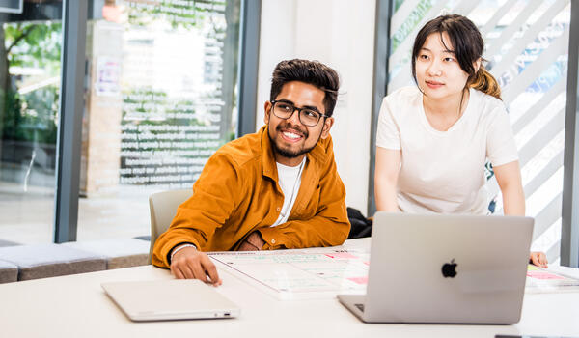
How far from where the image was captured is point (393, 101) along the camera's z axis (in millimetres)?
2322

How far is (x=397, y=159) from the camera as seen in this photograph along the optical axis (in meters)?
2.26

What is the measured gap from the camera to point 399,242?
1257mm

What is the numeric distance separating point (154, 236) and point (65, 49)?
2.23 metres

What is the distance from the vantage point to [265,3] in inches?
193

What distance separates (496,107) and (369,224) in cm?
81

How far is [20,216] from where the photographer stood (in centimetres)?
398

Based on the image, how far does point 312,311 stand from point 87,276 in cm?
58

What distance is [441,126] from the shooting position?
229 cm

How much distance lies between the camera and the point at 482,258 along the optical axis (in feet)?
4.28

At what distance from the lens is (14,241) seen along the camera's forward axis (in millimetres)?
3920

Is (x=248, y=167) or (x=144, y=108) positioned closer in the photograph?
(x=248, y=167)

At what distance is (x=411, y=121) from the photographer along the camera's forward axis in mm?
2275

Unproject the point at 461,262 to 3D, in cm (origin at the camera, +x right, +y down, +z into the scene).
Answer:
(35, 19, 130)

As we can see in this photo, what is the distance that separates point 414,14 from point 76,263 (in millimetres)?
2986

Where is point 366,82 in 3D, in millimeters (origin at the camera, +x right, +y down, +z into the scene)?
(568, -639, 4758)

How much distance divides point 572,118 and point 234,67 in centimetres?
241

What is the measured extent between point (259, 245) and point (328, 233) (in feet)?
0.84

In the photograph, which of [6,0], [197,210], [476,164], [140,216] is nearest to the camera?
[197,210]

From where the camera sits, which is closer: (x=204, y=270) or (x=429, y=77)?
(x=204, y=270)

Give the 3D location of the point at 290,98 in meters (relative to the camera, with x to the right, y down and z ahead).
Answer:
(0.00, -0.23, 2.10)

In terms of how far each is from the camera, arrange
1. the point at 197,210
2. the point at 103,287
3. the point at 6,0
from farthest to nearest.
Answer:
the point at 6,0, the point at 197,210, the point at 103,287

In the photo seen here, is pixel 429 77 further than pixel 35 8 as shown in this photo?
No
